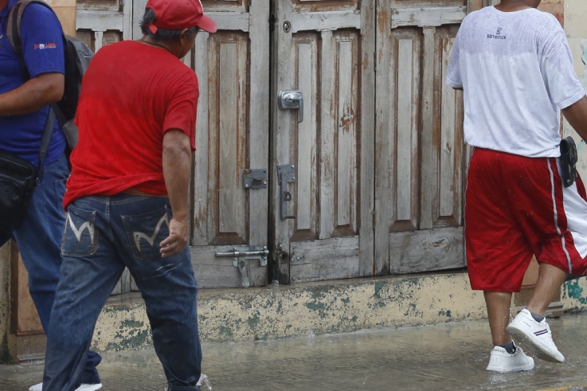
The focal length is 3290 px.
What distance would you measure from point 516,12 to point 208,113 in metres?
1.99

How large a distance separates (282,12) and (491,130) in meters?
1.81

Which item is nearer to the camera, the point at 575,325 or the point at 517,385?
the point at 517,385

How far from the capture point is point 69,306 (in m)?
11.1

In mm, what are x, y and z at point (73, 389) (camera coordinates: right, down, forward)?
(-762, 674, 11399)

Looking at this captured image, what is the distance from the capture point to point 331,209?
1541 cm

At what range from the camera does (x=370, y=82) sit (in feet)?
50.7

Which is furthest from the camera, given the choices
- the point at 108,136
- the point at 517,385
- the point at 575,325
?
the point at 575,325

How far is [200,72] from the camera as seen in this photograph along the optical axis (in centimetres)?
1468

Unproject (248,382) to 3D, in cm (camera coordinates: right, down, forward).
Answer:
(-18, 74, 1302)

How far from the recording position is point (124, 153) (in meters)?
10.8

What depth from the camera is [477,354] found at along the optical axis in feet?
46.8

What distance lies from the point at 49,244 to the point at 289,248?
3.20 metres

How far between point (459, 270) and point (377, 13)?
4.69 ft

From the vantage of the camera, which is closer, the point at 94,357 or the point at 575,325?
the point at 94,357

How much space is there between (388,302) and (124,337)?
1.65m

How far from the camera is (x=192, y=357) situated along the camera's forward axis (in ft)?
37.7

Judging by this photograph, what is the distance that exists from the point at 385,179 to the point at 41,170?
3.92 metres

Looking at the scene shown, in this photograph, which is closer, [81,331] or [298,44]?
[81,331]

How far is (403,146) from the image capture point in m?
15.7

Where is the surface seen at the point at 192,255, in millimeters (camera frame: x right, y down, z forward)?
(-460, 272, 14953)

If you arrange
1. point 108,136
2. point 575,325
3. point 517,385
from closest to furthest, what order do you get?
point 108,136, point 517,385, point 575,325

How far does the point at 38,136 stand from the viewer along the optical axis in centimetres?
1194
